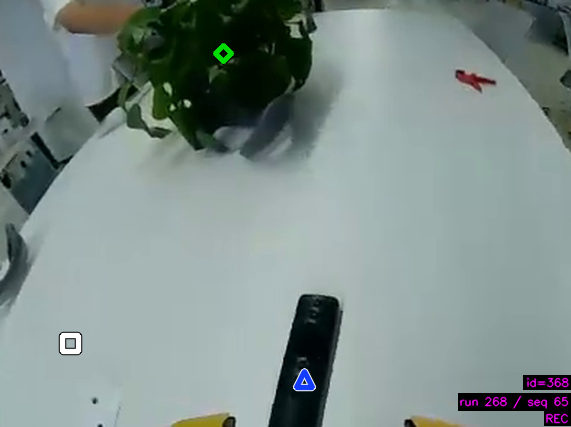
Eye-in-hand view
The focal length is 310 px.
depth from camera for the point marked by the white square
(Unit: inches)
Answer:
12.3 inches.
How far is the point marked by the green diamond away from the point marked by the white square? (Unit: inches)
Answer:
17.8 inches.
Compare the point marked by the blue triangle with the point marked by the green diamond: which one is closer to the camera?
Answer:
The point marked by the blue triangle.
